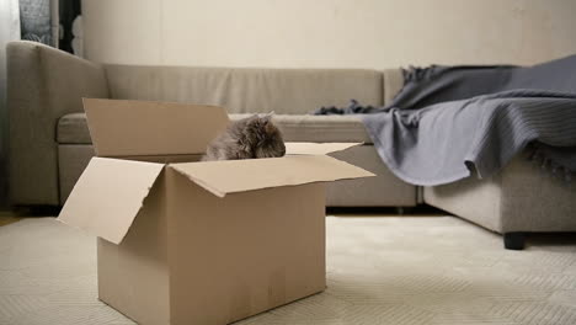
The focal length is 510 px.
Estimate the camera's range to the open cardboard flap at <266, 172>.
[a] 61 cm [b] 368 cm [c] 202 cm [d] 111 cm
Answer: d
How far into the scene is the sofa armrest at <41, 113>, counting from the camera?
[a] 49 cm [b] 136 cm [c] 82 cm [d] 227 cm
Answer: d
